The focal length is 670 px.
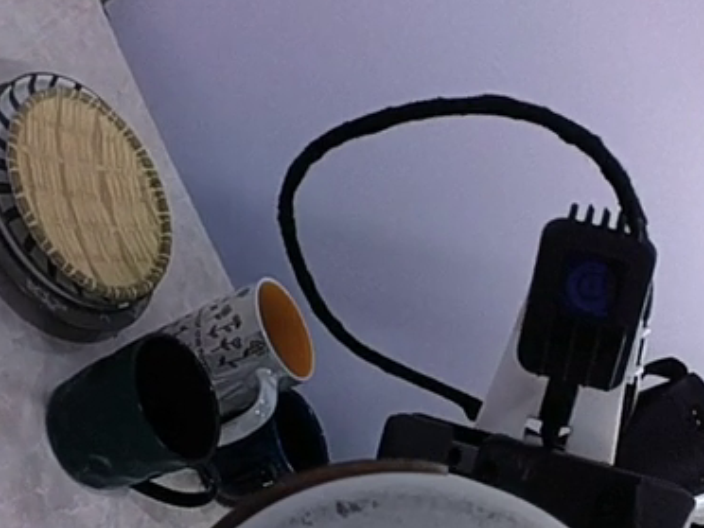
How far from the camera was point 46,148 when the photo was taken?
459mm

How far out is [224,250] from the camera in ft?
2.69

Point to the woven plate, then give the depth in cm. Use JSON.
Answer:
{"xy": [88, 190], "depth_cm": 49.8}

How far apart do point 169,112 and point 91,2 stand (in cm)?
17.2

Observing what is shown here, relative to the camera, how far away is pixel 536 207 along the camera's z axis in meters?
0.74

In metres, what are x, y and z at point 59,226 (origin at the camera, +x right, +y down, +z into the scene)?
(-0.209, -0.030, 0.448)

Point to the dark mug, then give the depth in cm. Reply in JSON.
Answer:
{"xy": [133, 417], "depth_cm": 37.3}

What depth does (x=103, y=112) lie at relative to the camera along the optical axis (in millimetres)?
533

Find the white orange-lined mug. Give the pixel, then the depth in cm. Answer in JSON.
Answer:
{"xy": [246, 341], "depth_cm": 48.7}

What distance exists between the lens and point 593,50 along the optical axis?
0.69 meters

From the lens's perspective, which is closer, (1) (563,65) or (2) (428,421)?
(2) (428,421)

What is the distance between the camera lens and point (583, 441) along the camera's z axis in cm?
20.5

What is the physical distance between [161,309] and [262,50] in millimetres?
342

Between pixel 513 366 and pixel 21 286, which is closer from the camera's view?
pixel 513 366

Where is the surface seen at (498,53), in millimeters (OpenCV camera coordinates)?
(160, -237, 712)

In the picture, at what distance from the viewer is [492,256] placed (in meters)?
0.76

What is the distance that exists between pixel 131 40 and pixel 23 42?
262 millimetres

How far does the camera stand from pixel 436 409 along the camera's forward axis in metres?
0.82

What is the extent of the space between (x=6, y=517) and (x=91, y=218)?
0.24 meters

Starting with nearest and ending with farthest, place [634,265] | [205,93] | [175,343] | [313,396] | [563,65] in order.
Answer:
[634,265] → [175,343] → [563,65] → [205,93] → [313,396]
